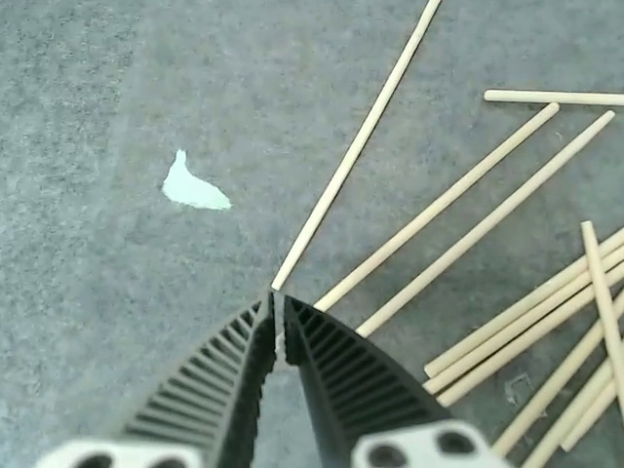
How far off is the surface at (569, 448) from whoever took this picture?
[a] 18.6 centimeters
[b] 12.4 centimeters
a
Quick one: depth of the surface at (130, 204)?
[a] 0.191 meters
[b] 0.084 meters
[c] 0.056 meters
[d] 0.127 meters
a
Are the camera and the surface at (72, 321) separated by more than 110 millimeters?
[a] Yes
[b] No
a
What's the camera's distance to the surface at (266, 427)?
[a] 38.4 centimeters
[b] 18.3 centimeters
b
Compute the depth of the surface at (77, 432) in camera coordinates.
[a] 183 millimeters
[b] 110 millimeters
a
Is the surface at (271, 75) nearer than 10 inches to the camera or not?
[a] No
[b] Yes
b
